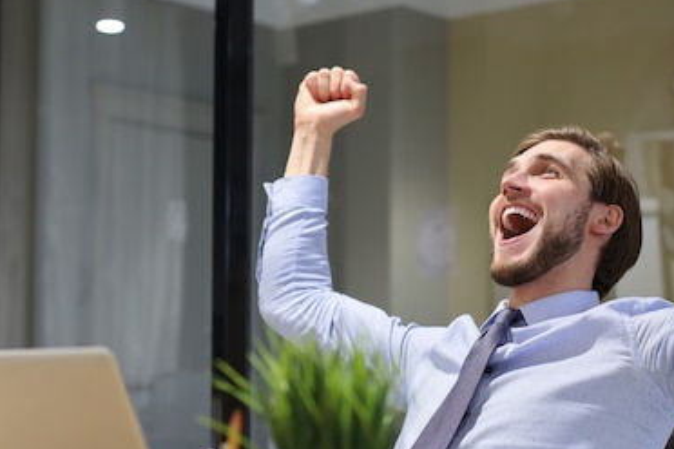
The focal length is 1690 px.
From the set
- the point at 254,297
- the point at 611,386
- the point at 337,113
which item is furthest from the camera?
the point at 254,297

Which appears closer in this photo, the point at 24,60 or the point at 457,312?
the point at 457,312

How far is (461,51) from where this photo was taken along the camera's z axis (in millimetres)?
3542

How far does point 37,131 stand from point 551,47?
1702mm

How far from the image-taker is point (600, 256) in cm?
298

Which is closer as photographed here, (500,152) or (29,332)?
(500,152)

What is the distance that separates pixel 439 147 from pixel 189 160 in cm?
85

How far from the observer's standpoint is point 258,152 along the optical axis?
3.96 meters

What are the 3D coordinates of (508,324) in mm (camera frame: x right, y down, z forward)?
(286, 168, 2826)

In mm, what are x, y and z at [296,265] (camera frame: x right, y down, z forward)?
(-75, 75, 3126)

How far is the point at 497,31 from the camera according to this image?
11.4ft

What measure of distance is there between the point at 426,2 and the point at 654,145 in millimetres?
676

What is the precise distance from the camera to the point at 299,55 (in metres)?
3.90

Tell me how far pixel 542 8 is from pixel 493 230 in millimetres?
613

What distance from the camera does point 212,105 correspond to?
4126mm

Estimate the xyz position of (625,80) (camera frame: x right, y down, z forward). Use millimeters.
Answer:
(560, -279, 3265)

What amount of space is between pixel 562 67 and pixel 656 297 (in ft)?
1.81

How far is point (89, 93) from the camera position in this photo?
14.6 feet

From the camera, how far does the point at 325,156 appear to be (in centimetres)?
317

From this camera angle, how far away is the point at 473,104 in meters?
3.50

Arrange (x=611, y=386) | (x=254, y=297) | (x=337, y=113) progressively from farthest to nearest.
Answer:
(x=254, y=297)
(x=337, y=113)
(x=611, y=386)

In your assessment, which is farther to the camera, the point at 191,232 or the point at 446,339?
the point at 191,232

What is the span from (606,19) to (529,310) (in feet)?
2.43
